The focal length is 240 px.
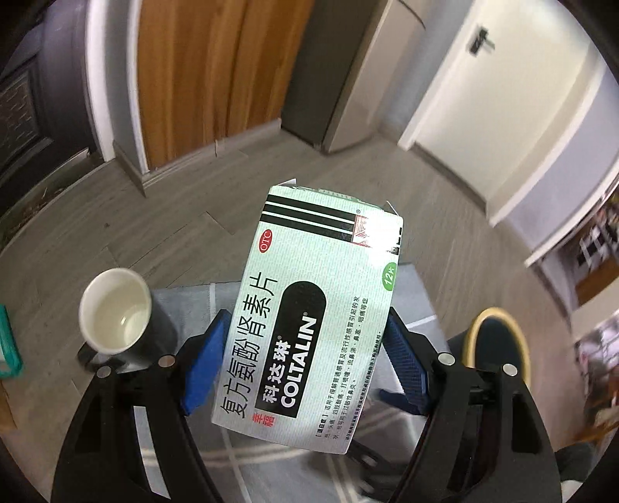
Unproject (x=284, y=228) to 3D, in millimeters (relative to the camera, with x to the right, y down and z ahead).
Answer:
(-10, -11, 108)

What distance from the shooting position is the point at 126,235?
0.54 metres

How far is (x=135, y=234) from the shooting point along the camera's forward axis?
54.5cm

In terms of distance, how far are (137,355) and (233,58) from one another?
28.79 inches

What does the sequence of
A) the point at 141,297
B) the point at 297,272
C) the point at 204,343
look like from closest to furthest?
the point at 204,343 → the point at 297,272 → the point at 141,297

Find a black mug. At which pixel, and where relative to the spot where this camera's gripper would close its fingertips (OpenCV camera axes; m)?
[119, 325], offset (-0.192, 0.039, 0.050)

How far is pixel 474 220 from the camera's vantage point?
3.581 ft

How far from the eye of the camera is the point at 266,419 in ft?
0.30

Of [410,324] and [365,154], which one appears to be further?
[365,154]

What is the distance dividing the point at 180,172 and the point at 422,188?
1.08m

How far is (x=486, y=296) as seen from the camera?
0.79m

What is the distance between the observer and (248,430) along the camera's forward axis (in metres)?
0.09

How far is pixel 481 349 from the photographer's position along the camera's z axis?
442 millimetres

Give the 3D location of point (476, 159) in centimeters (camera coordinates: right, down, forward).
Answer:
(113.9, -63.4, 121.4)

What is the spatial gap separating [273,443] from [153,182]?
0.74 m

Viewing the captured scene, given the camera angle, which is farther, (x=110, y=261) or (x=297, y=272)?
(x=110, y=261)

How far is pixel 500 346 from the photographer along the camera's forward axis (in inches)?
15.69

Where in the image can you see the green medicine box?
(309, 321)

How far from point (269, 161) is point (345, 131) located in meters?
0.36
